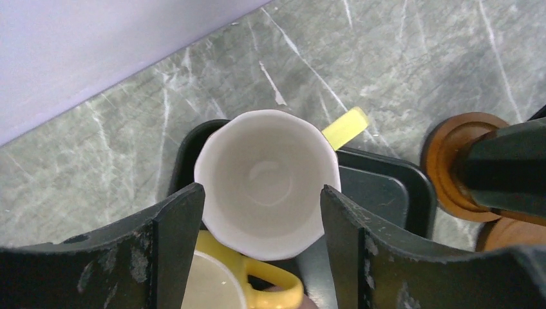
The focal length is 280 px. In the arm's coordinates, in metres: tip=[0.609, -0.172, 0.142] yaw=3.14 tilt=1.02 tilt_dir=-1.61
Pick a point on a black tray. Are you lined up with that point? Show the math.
Black tray: at (385, 183)
Spot straight below the gripper: (259, 189)
Error right in the picture ~ 0.127 m
Error up in the picture ~ 0.007 m
Picture right, in the arm's axes = (cos(yaw), sin(yaw)) = (cos(3.14), sin(3.14)) = (-1.000, 0.002)
Picture up, in the arm's axes = (-sin(yaw), cos(yaw)) = (-0.002, -1.000)
Move = error right * picture right + error up * picture up = 0.127 * (-1.000, 0.002) + 0.007 * (-0.002, -1.000) = (-0.127, -0.007) m
Target = tip + move = (0.609, -0.172) + (-0.127, -0.007) = (0.482, -0.179) m
Length of the move = sqrt((-0.127)**2 + (-0.007)**2) = 0.127 m
Lined up (within 0.02 m)? 0.127 >= 0.02, so no
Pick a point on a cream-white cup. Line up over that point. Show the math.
Cream-white cup: at (266, 164)
Spot straight below the gripper: (259, 189)
Error right in the picture ~ 0.004 m
Error up in the picture ~ 0.016 m
Picture right, in the arm's axes = (cos(yaw), sin(yaw)) = (cos(3.14), sin(3.14)) = (-1.000, 0.002)
Picture up, in the arm's axes = (-sin(yaw), cos(yaw)) = (-0.002, -1.000)
Move = error right * picture right + error up * picture up = 0.004 * (-1.000, 0.002) + 0.016 * (-0.002, -1.000) = (-0.004, -0.016) m
Target = tip + move = (0.609, -0.172) + (-0.004, -0.016) = (0.605, -0.188) m
Length of the move = sqrt((-0.004)**2 + (-0.016)**2) = 0.016 m
Lined up before moving (within 0.02 m)? 0.016 < 0.02, so yes
